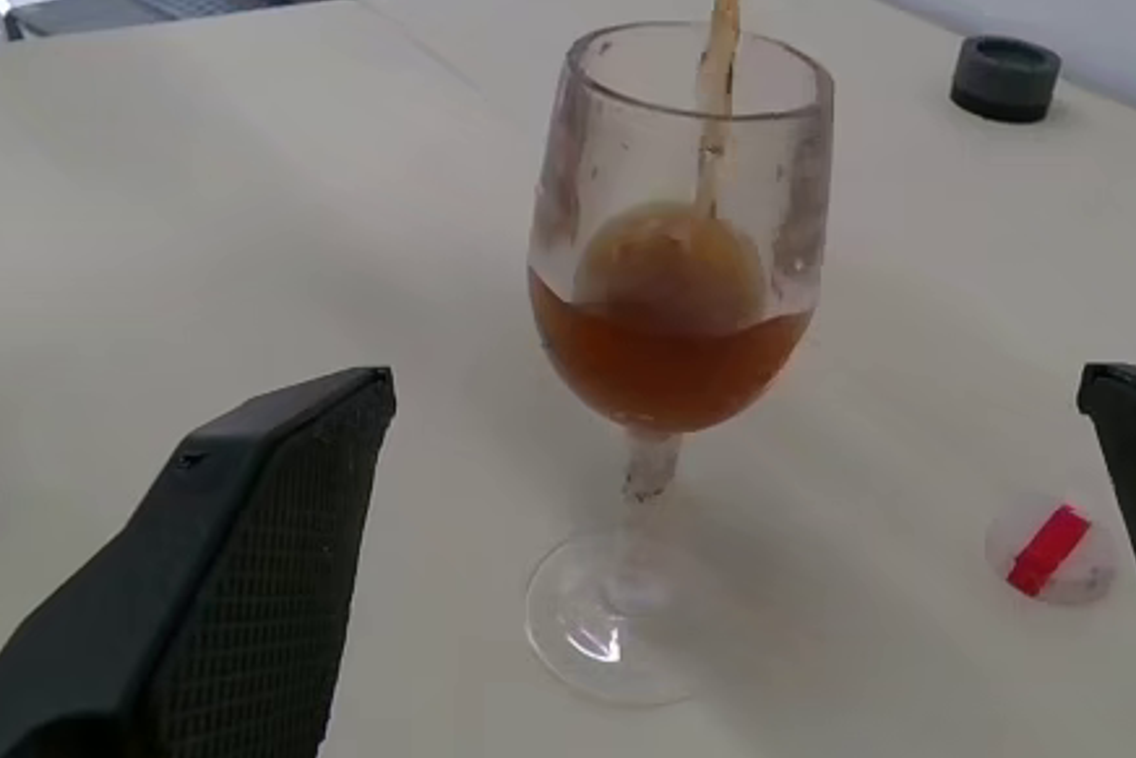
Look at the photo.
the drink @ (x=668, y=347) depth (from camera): 0.228 metres
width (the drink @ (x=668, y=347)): 0.055 metres
